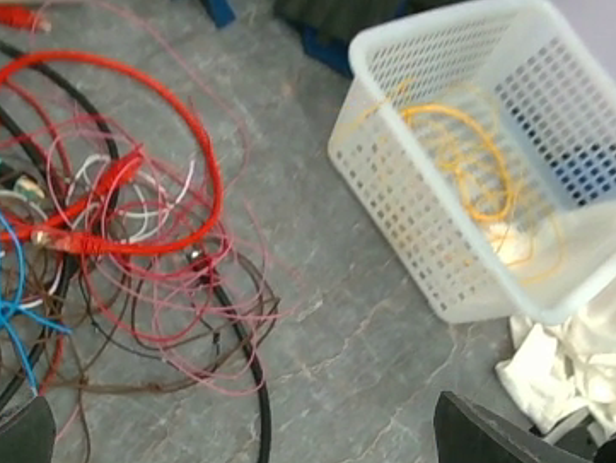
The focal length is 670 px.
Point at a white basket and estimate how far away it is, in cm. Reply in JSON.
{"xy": [500, 55], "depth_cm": 70.9}
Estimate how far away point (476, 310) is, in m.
0.53
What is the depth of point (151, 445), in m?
0.42
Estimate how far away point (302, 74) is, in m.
0.62
